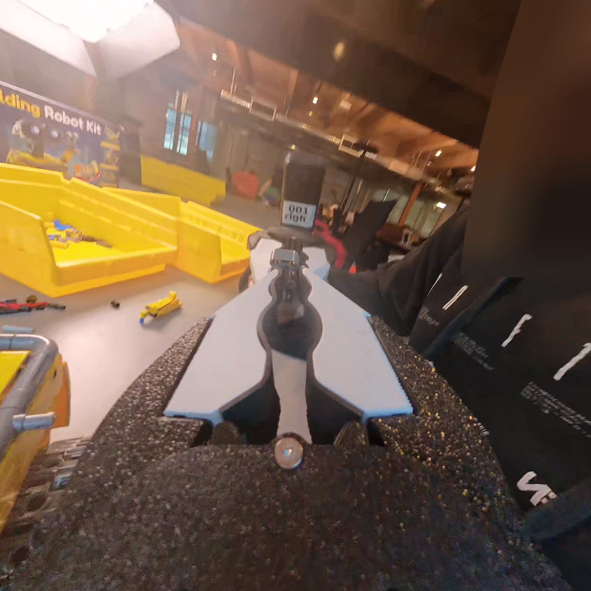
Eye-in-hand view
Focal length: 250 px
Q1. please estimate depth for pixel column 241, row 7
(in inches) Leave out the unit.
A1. 115.8

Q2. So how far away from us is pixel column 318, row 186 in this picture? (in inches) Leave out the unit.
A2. 10.9

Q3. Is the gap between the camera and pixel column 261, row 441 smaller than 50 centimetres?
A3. yep

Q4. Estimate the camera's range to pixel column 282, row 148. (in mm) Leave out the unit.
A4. 4927

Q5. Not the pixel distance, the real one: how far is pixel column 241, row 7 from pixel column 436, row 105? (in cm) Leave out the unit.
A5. 272.6

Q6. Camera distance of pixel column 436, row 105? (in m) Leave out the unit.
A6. 3.391

